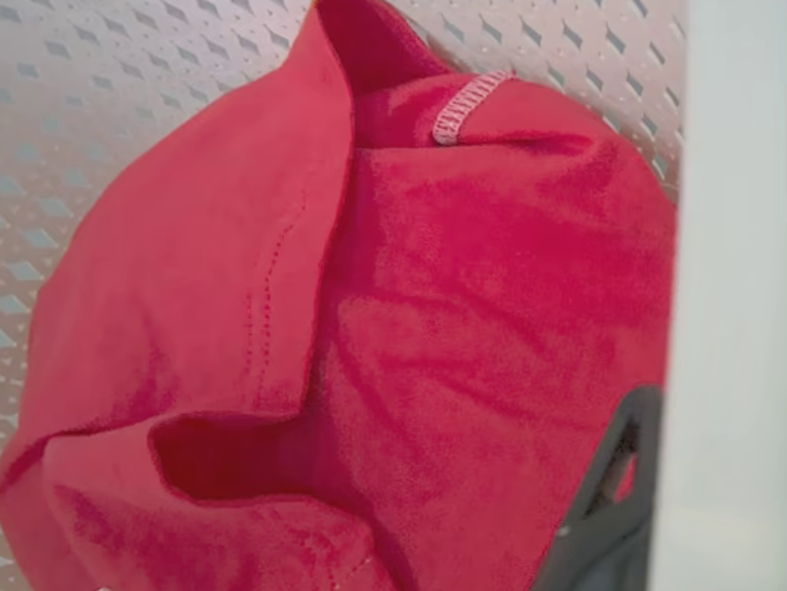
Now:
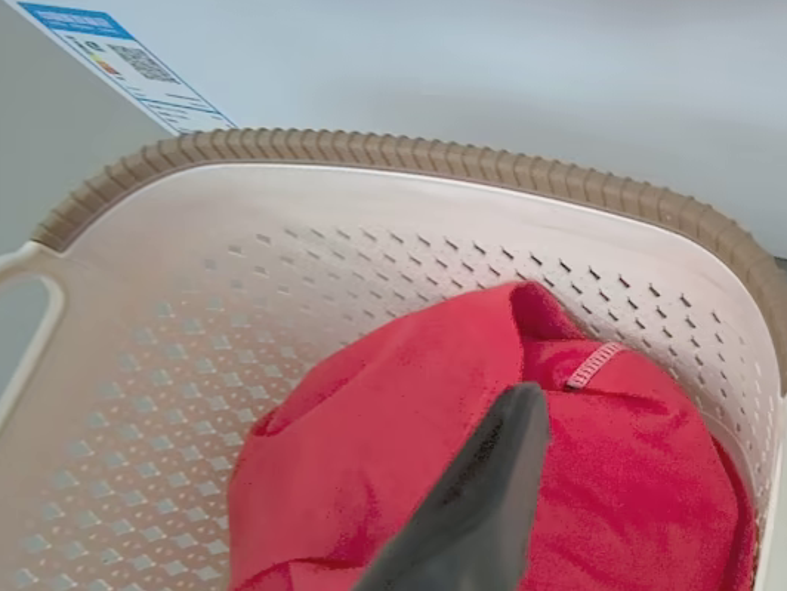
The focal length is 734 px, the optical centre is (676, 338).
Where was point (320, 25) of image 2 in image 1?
out of view
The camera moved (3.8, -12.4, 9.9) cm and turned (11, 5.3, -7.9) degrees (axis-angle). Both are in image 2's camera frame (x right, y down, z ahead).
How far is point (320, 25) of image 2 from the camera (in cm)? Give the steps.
Match in image 1: out of view, so can't triangulate
Estimated depth ≈ 31.4 cm
